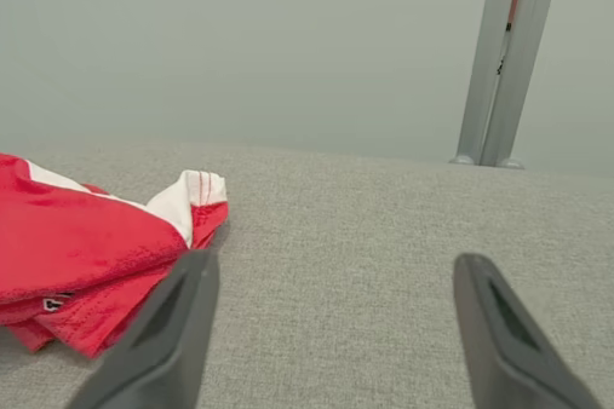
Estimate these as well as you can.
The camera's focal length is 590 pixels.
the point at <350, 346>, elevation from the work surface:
0.0 centimetres
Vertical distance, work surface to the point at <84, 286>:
2.8 centimetres
